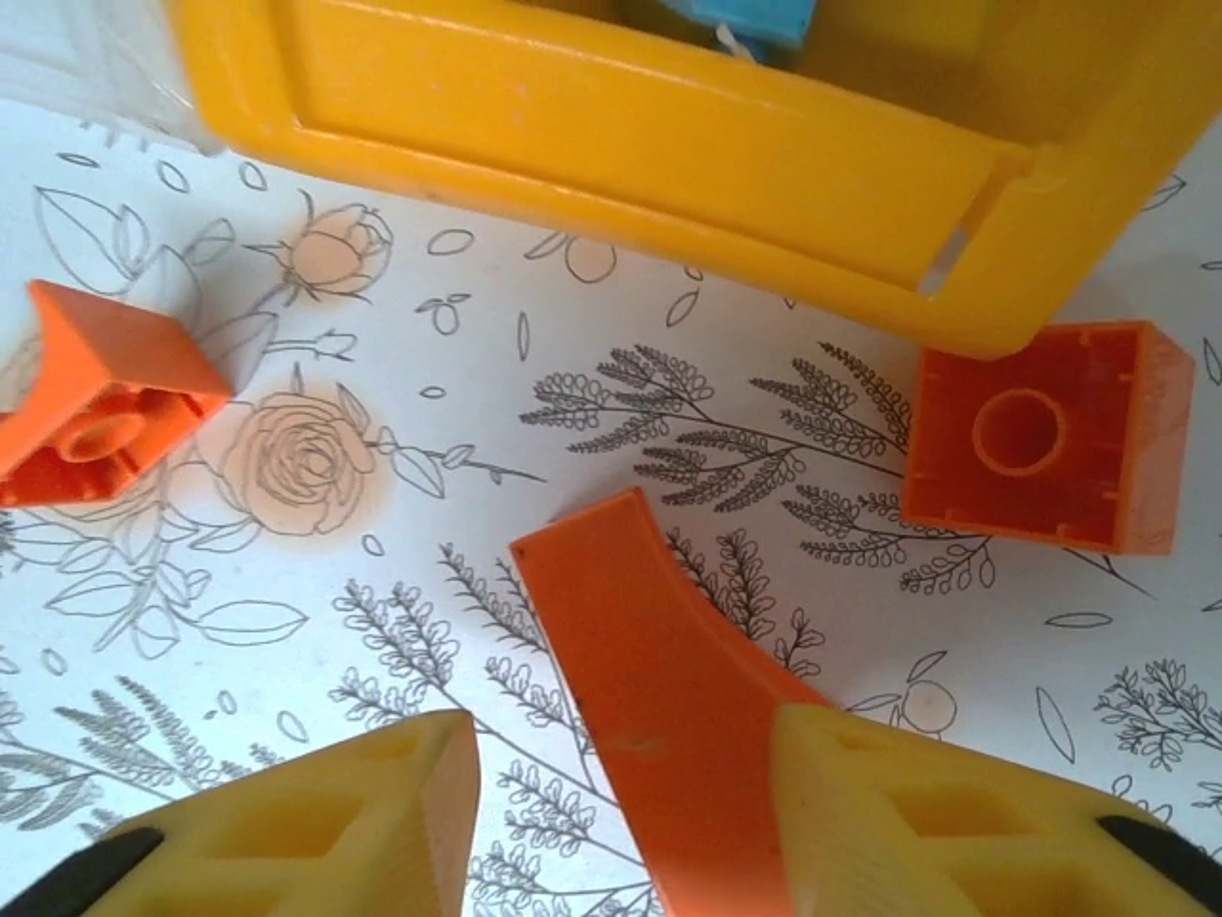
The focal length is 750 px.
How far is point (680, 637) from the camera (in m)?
0.10
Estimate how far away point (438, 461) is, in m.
0.14
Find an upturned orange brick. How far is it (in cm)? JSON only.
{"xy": [1041, 440], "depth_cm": 10.9}
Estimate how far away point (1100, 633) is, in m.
0.13
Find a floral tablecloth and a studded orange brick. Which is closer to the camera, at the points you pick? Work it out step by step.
Floral tablecloth: at (382, 575), depth ≈ 13.5 cm
Studded orange brick: at (96, 392), depth ≈ 10.6 cm
Comparison: 10.6 < 13.5
Answer: studded orange brick
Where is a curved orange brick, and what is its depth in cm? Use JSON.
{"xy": [650, 688], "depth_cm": 9.6}
